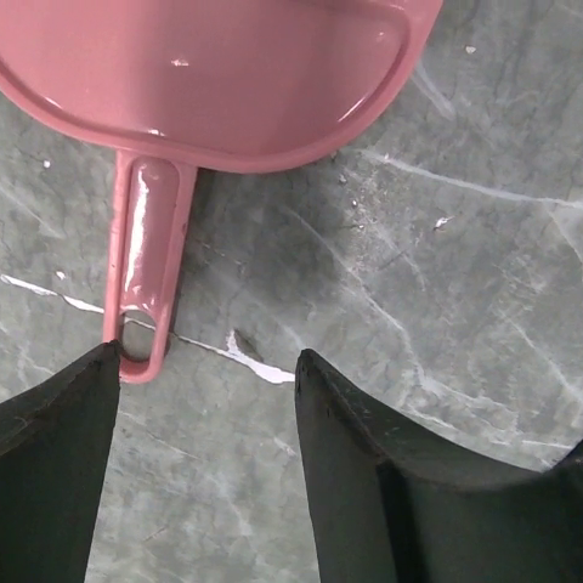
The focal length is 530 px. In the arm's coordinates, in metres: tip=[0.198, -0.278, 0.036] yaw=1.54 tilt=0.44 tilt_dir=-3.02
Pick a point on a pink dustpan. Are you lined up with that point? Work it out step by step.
Pink dustpan: pixel (235, 85)
Where the gripper would land: (216, 310)
Error right in the image ≈ 0.005 m
Error up in the image ≈ 0.070 m
Image right, in the arm's axes = (cos(yaw), sin(yaw)) = (cos(1.54), sin(1.54)) = (0.031, 1.000)
Image up, in the arm's axes = (-sin(yaw), cos(yaw)) = (-1.000, 0.031)
Move = error right · image right + error up · image up = 0.005 · (0.031, 1.000) + 0.070 · (-1.000, 0.031) = (-0.070, 0.007) m
Goal = tip + move = (0.198, -0.278) + (-0.070, 0.007) = (0.128, -0.271) m
Length of the move = √((-0.070)² + 0.007²) = 0.070 m
Lined up (within 0.02 m)? 0.070 ≥ 0.02, so no
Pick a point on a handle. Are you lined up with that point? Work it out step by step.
Handle: pixel (152, 179)
Where the gripper would land: (216, 310)
Error right in the image ≈ -0.017 m
Error up in the image ≈ 0.045 m
Image right, in the arm's axes = (cos(yaw), sin(yaw)) = (cos(1.54), sin(1.54)) = (0.031, 1.000)
Image up, in the arm's axes = (-sin(yaw), cos(yaw)) = (-1.000, 0.031)
Move = error right · image right + error up · image up = -0.017 · (0.031, 1.000) + 0.045 · (-1.000, 0.031) = (-0.046, -0.016) m
Goal = tip + move = (0.198, -0.278) + (-0.046, -0.016) = (0.152, -0.294) m
Length of the move = √((-0.046)² + (-0.016)²) = 0.049 m
Lined up (within 0.02 m)? 0.049 ≥ 0.02, so no
